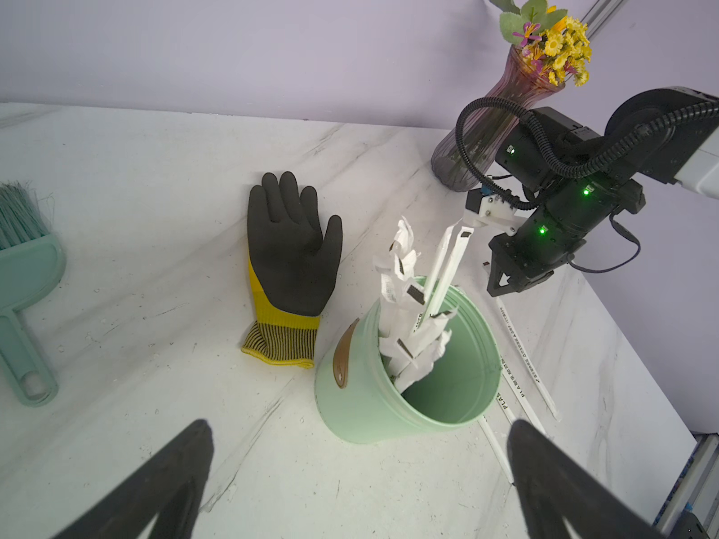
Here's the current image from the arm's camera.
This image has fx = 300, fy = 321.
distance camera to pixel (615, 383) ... 0.512 m.
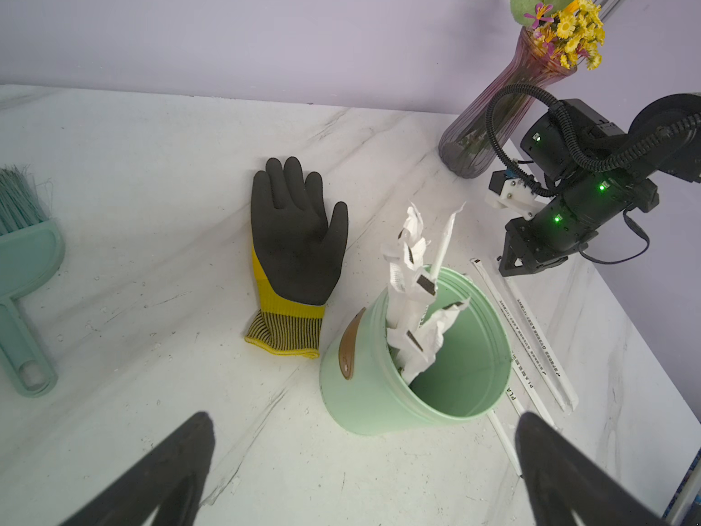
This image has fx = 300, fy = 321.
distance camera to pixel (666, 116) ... 0.242 m.
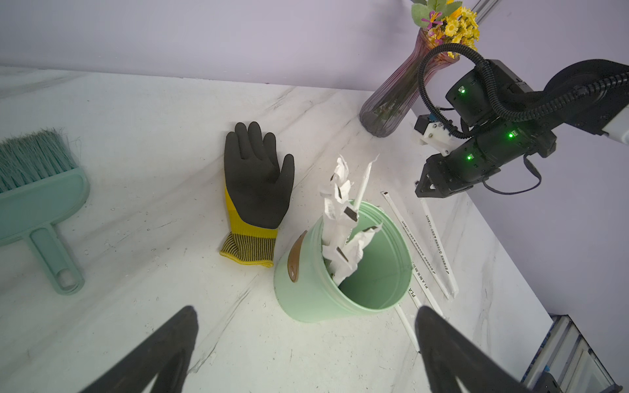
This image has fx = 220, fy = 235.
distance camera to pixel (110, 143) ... 0.314 m.
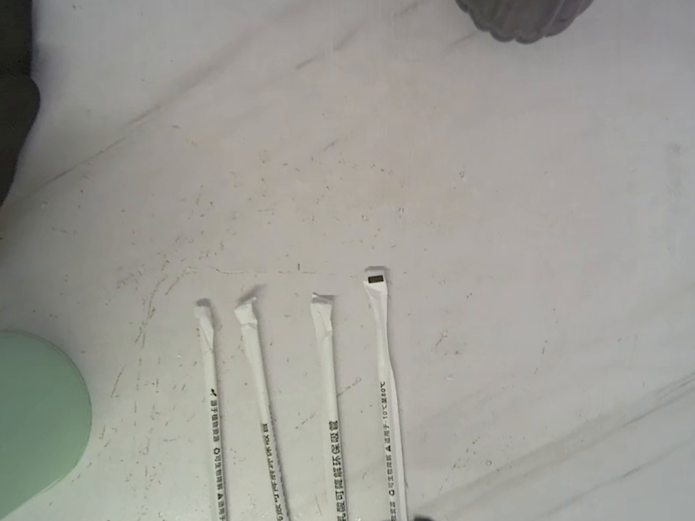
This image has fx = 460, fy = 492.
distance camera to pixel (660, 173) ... 0.308 m.
